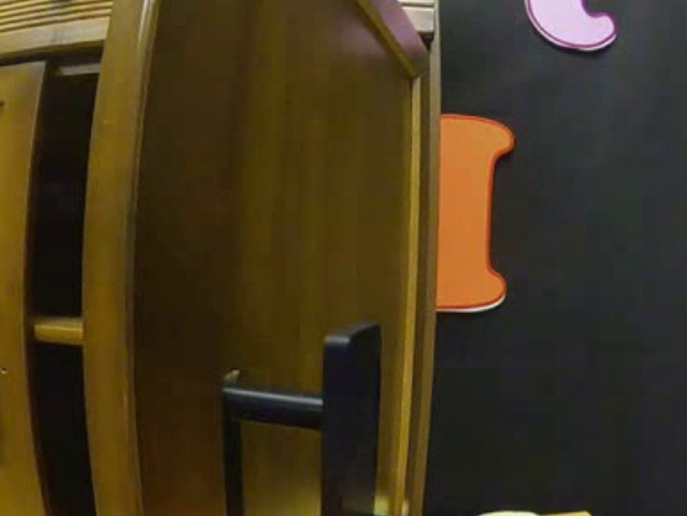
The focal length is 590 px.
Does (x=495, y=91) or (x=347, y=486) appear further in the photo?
(x=495, y=91)

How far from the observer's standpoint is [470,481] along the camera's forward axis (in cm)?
82.9

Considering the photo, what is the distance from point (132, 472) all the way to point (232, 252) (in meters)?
0.070

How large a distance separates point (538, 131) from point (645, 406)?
52.4 cm

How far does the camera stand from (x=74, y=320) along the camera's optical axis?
0.423 metres

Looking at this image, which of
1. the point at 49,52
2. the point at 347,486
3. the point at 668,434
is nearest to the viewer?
the point at 347,486

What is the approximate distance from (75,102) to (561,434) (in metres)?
0.829

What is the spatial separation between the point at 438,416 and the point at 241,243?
757 mm

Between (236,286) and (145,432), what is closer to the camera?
(145,432)

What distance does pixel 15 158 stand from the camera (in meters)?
0.381

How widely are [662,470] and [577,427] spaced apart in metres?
0.187

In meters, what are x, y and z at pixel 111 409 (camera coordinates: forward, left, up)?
(0.114, 0.051, -0.037)

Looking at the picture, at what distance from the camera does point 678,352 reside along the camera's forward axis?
2.606ft

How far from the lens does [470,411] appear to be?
833mm

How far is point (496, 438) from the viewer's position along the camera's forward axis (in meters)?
0.827

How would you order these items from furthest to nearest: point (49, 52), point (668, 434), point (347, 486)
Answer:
point (668, 434), point (49, 52), point (347, 486)

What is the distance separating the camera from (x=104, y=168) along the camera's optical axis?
0.383 ft

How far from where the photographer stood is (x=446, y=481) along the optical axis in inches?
32.83

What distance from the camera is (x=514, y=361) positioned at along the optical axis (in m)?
0.830

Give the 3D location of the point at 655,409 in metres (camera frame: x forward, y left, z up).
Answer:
(0.793, -0.505, -0.271)

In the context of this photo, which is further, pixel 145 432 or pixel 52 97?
pixel 52 97

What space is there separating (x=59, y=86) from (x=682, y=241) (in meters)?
0.881

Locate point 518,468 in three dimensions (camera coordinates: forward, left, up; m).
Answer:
(0.822, -0.280, -0.376)
